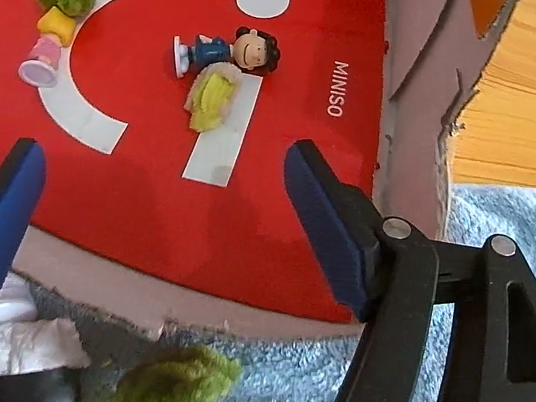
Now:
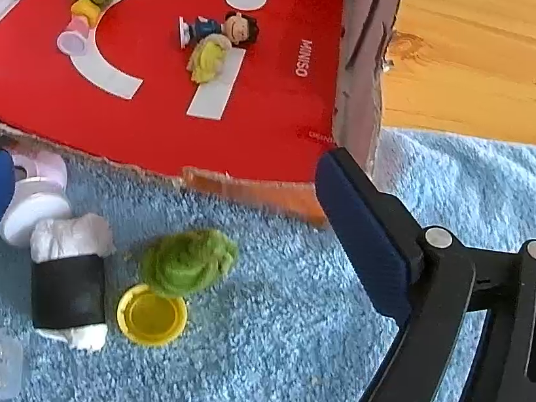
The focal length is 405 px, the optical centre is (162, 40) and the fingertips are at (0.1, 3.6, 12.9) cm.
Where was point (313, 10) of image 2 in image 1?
[348, 17]
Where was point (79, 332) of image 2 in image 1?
out of view
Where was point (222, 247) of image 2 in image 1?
[220, 373]
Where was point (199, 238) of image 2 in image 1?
[187, 376]
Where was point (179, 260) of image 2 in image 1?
out of view
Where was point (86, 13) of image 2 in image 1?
[57, 30]
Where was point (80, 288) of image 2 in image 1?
out of view
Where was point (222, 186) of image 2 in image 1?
[218, 331]
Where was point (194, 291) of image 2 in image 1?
out of view
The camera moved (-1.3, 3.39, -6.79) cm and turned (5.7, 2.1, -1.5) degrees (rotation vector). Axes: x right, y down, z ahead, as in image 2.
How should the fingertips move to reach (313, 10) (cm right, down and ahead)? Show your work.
Match in image 1: (348, 17)
Lens distortion: large, but it has little effect on this depth
Corrected for the turn = (348, 17) rotated by (-5.7, -2.1, 1.5) degrees = (330, 62)
Disparity in y = 62 - 10 = 52 px
Pixels from centre = 62 - 40 = 22 px
Depth = (focal length * move down - pixels from centre * move ahead) / disparity = (405 * 3.39 - 22 * (-6.79)) / 52 = (1372.95 - (-149.38)) / 52 = 1522.33 / 52 = 29.3 cm
Right of the camera ≈ 11.4 cm
Down from the camera ≈ -2.3 cm
From the fingertips = (right, down, depth) - fingertips = (11.4, -2.3, 29.3) - (0.1, 3.6, 12.9) = (11.3, -5.9, 16.4) cm
Would the fingertips close on that exact spot? no
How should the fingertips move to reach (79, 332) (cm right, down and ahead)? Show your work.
Match in image 1: out of view, so can't triangulate
Depth by eye ≈ 13.4 cm
Right of the camera ≈ -3.5 cm
Down from the camera ≈ 12.2 cm
From the fingertips = (right, down, depth) - fingertips = (-3.5, 12.2, 13.4) - (0.1, 3.6, 12.9) = (-3.6, 8.6, 0.5) cm
Would the fingertips close on that exact spot? no
